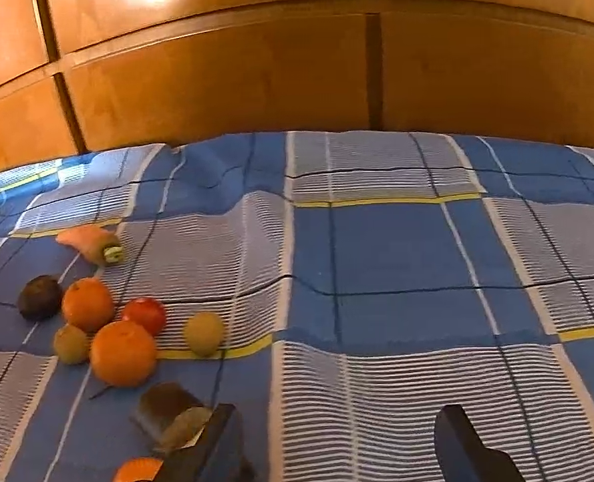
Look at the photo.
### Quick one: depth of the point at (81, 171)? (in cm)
In this image, the depth of the point at (81, 171) is roughly 49.4 centimeters.

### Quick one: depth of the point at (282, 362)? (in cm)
In this image, the depth of the point at (282, 362) is roughly 20.7 centimeters.

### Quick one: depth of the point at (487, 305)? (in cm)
In this image, the depth of the point at (487, 305) is roughly 24.0 centimeters.

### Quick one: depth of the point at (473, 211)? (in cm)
In this image, the depth of the point at (473, 211) is roughly 32.1 centimeters.

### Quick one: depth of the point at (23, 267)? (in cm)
In this image, the depth of the point at (23, 267) is roughly 34.1 centimeters.

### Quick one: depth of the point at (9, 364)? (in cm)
In this image, the depth of the point at (9, 364) is roughly 24.3 centimeters.

